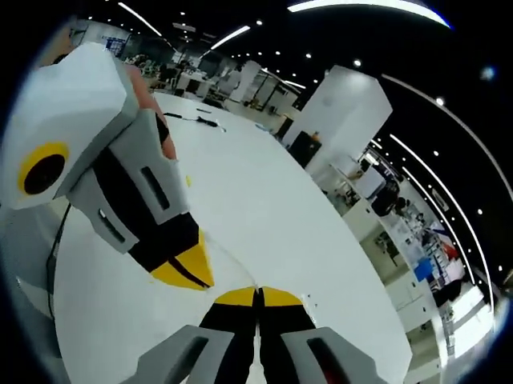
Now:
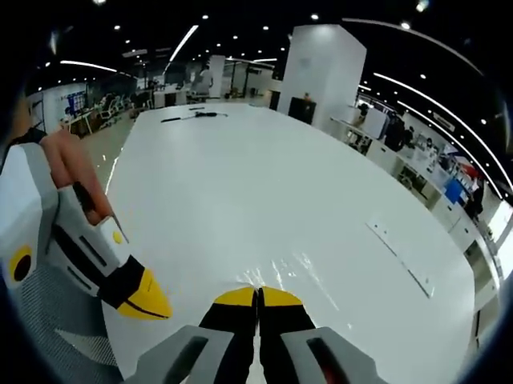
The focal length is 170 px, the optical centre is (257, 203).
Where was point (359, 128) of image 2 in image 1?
[353, 182]
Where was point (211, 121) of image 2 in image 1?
[210, 130]
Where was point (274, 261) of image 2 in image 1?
[190, 296]
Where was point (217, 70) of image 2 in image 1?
[247, 76]
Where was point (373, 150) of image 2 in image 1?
[357, 208]
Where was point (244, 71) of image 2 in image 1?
[272, 86]
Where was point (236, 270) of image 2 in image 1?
[157, 291]
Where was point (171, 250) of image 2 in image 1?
[116, 254]
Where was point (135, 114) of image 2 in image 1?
[155, 86]
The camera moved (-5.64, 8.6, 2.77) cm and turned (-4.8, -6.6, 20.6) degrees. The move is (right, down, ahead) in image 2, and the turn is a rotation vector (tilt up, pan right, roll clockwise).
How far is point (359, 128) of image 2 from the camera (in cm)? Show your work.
In image 1: (353, 182)
Lens distortion: too large to triangulate
Depth ~ 185.6 cm
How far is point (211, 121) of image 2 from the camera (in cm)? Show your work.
In image 1: (210, 130)
Lens distortion: too large to triangulate
Depth ~ 84.9 cm
